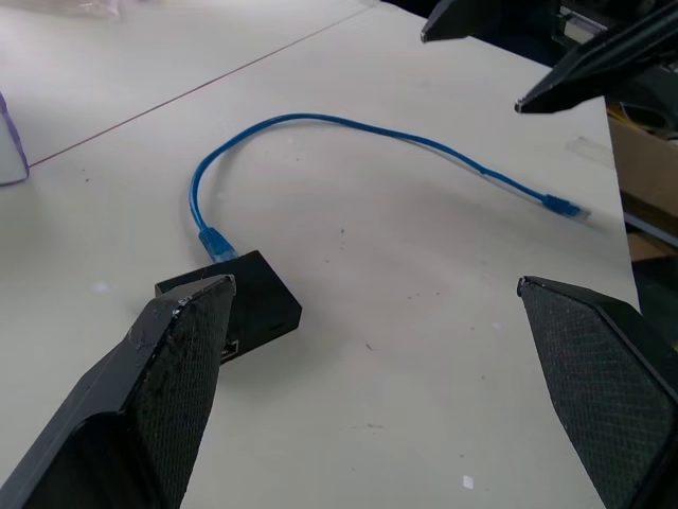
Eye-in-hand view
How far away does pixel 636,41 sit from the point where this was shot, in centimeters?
14.9 cm
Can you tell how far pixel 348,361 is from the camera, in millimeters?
203 mm
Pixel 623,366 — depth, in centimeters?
6.5 cm
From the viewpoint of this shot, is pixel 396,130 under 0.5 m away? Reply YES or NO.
YES
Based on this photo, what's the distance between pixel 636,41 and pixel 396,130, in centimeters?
22.3 cm
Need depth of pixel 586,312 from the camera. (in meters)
0.075 m
